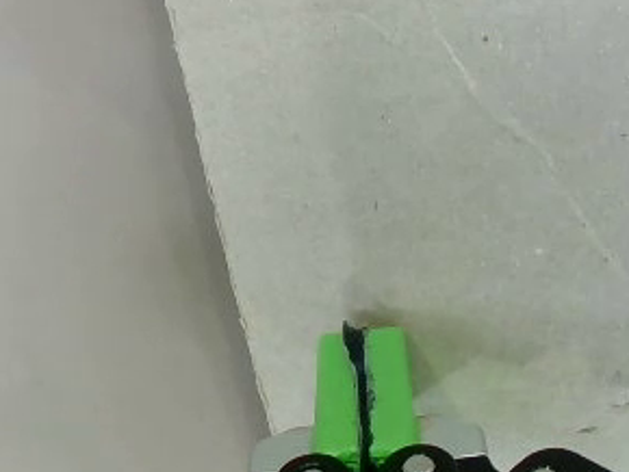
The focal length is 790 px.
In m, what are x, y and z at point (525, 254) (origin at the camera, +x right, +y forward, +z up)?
(0.040, 0.145, -0.004)

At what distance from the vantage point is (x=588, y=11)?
12.5cm

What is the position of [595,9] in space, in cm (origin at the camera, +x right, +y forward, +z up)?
(4.9, 12.5, 3.8)

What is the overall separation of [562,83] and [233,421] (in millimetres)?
156

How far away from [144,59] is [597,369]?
5.32 inches

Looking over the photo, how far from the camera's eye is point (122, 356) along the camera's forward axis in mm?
235

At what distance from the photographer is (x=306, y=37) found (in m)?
0.138

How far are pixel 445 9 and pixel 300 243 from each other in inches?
2.11

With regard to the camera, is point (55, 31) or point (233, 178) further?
point (55, 31)

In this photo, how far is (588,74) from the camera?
0.130 metres

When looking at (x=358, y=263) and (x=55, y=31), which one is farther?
(x=55, y=31)

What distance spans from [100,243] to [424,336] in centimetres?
10.7

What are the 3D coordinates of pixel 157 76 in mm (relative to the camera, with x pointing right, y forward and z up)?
(-42, 201, 42)

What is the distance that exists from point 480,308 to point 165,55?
10.6 cm

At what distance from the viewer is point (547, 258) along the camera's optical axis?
0.473 ft

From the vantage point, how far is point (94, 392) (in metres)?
0.241

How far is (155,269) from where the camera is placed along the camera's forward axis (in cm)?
22.3

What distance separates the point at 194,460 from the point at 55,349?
0.058 metres

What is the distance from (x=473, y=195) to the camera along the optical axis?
0.142m

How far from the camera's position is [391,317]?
0.156m
